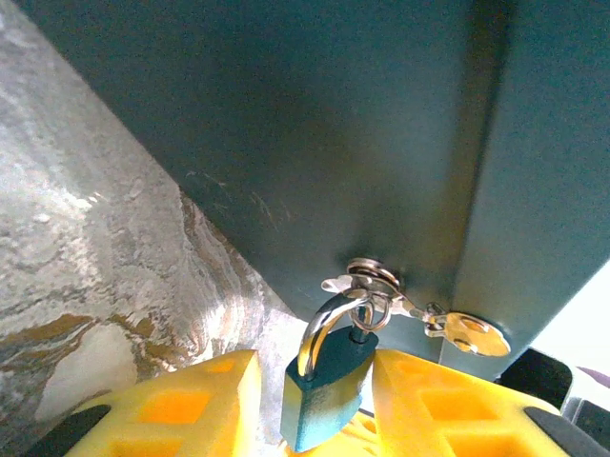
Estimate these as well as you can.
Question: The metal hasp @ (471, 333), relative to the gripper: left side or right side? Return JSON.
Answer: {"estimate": "right"}

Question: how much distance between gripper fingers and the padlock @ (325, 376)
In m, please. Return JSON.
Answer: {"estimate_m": 0.012}

